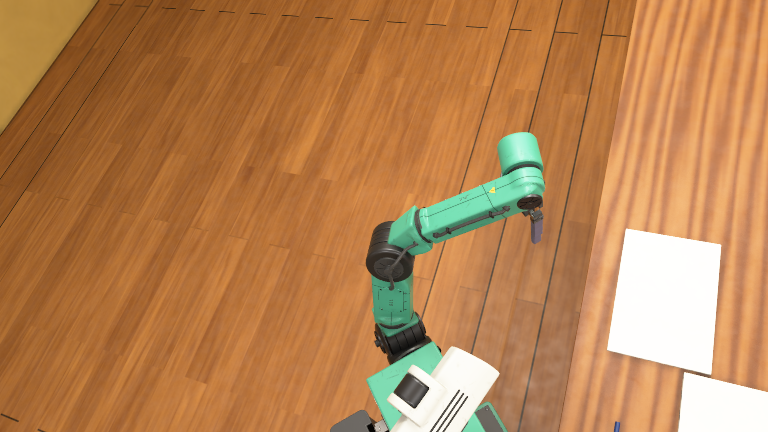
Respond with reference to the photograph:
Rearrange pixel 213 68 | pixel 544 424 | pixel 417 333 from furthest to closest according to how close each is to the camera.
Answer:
pixel 213 68 → pixel 544 424 → pixel 417 333

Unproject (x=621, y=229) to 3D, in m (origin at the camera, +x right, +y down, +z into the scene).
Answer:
(0.676, 0.038, 1.616)

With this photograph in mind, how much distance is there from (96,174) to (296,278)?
1.62 m

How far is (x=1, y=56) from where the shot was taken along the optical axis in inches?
152.08

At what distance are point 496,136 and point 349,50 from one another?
1.17m

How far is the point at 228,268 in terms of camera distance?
2990mm

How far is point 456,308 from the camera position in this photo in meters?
2.61

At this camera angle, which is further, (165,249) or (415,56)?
(415,56)

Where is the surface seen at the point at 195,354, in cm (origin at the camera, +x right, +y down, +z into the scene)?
(-92.7, 68.1, 278.9)

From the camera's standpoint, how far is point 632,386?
1413mm

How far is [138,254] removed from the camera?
3.17 metres

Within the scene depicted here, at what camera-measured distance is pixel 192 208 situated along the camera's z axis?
127.63 inches

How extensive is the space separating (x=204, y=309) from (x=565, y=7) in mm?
2661

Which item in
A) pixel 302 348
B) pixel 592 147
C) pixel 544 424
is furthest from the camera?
pixel 592 147

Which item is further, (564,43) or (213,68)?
(213,68)

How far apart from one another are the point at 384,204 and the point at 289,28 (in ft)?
5.24

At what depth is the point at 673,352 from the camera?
1.42 m

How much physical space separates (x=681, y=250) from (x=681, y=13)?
0.91m

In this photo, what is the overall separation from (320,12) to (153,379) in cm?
250.7

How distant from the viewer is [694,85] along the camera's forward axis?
1.79 m

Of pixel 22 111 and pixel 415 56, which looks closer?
pixel 415 56

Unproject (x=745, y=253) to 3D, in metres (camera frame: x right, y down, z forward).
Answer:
(0.960, 0.100, 1.507)

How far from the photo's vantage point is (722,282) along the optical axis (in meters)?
1.49
